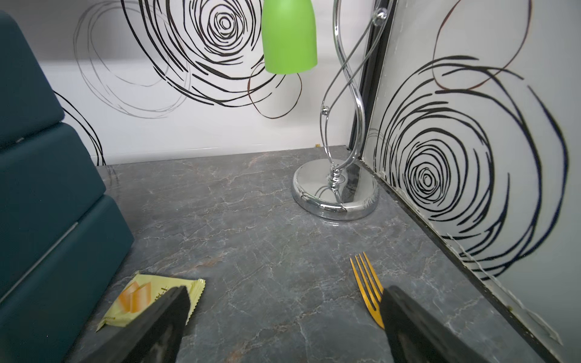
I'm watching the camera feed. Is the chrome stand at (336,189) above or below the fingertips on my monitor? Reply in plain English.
In the picture, the chrome stand at (336,189) is above the fingertips.
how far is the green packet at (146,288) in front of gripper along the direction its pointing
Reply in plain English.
The gripper's remaining advance to be level with the green packet at (146,288) is 0.074 m.
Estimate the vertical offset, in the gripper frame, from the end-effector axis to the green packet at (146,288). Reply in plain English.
The gripper's vertical error to the green packet at (146,288), expressed in its own frame, is 0.093 m down.
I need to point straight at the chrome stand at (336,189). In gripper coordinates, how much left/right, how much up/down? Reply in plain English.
The sideways and vertical offset from the gripper's axis to the chrome stand at (336,189) is 0.079 m to the right and 0.069 m down.
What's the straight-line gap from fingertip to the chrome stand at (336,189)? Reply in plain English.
From the end effector fingertips to the chrome stand at (336,189) it is 0.246 m.
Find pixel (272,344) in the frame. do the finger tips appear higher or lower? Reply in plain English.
In the frame, the finger tips appear higher than pixel (272,344).
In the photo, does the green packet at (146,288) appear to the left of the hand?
yes
